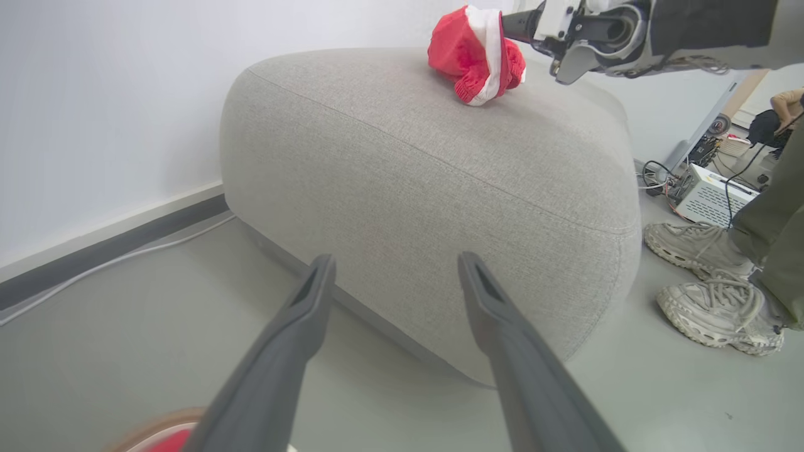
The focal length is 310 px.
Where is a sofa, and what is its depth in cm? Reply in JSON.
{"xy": [440, 188], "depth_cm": 29.3}
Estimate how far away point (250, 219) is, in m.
0.466
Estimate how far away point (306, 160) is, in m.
0.357
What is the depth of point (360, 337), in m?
0.487
